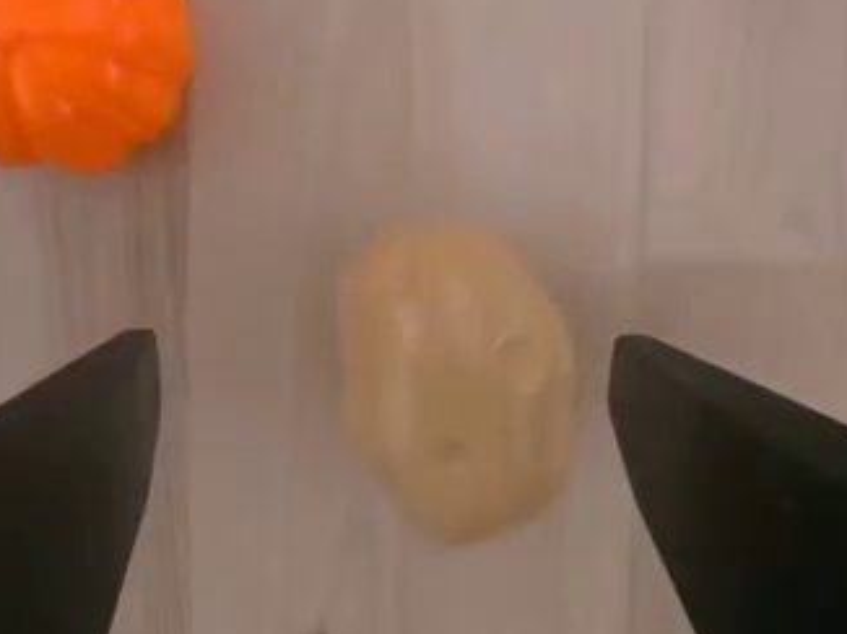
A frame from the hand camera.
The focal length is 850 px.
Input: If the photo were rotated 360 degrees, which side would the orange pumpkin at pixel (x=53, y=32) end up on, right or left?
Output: left
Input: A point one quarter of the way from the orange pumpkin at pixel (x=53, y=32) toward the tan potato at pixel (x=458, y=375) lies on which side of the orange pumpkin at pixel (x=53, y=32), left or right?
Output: right
